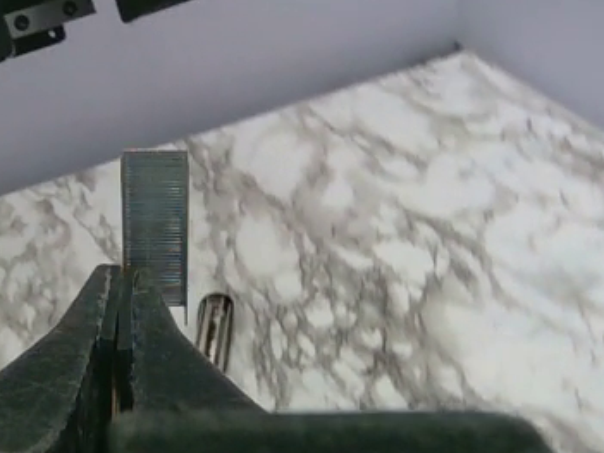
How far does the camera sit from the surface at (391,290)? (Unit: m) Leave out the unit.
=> 0.646
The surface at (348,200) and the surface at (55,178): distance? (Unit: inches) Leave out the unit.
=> 13.2
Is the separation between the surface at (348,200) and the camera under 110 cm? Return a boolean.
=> True
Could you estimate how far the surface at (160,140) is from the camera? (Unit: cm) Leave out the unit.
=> 85.8
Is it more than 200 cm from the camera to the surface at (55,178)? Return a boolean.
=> False
